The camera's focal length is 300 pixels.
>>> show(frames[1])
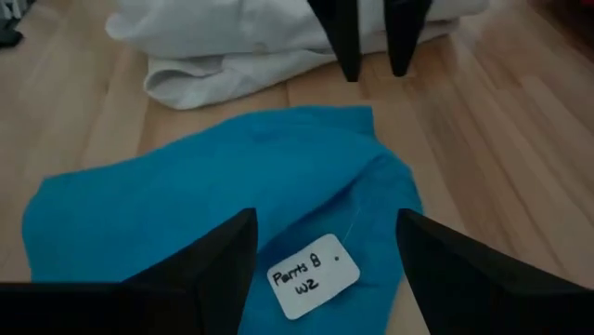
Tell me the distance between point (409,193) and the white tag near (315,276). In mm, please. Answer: about 94 millimeters
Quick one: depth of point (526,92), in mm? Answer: about 286 millimeters
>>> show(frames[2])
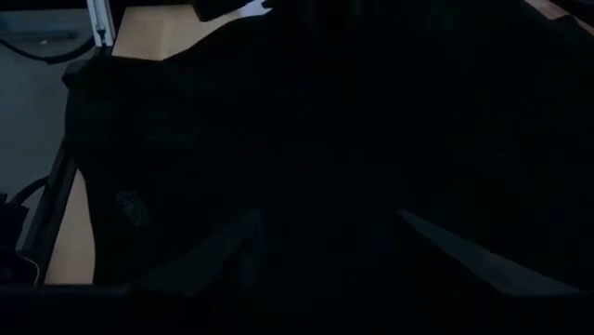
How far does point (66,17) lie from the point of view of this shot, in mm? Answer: about 405 millimeters
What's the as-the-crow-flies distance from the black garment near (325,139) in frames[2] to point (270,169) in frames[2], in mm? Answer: about 55 millimeters
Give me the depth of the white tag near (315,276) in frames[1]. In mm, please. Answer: about 181 millimeters
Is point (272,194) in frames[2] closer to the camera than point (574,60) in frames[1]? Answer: yes
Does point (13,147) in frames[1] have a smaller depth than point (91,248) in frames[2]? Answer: no
